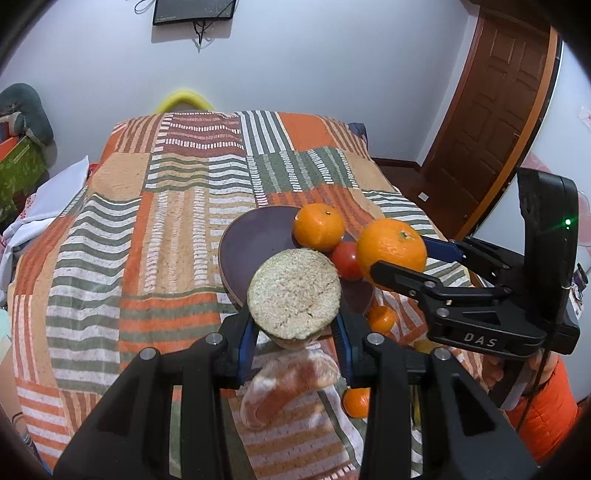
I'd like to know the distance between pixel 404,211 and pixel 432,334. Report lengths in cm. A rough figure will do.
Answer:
It comes to 36 centimetres.
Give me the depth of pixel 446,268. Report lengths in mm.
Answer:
Its depth is about 327 millimetres.
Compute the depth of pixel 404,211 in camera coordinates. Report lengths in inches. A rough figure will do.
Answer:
About 16 inches from the camera.
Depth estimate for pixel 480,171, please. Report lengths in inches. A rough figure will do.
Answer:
Looks like 54 inches.
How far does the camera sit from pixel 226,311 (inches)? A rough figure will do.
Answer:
It's roughly 9 inches from the lens.
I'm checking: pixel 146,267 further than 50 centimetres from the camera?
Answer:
No
